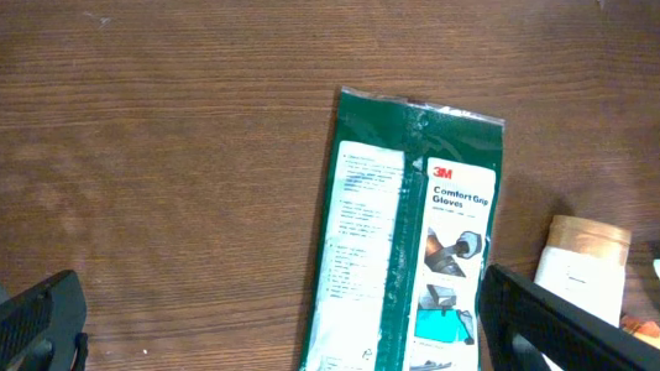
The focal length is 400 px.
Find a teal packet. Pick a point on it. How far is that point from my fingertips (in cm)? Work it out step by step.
Where the fingertips would meet: at (280, 291), depth ≈ 9.5 cm
Teal packet: at (415, 155), depth ≈ 31.8 cm
Ahead = object depth − fingertip depth = 31.8 − 9.5 = 22.3 cm
Right of the fingertips ≈ 10.5 cm
Down from the fingertips ≈ -2.9 cm
Total distance = √(ahead² + right² + down²) = √(22.3² + 10.5² + (-2.9)²) = 24.8 cm
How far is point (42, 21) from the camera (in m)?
0.319
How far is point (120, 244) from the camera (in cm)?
30.1
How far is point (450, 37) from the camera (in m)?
0.348
